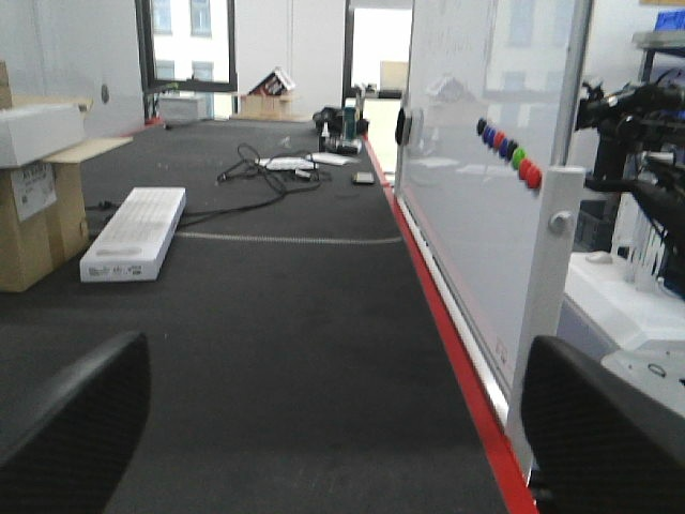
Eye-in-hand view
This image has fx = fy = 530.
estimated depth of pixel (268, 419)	68.5 cm
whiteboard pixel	(482, 160)
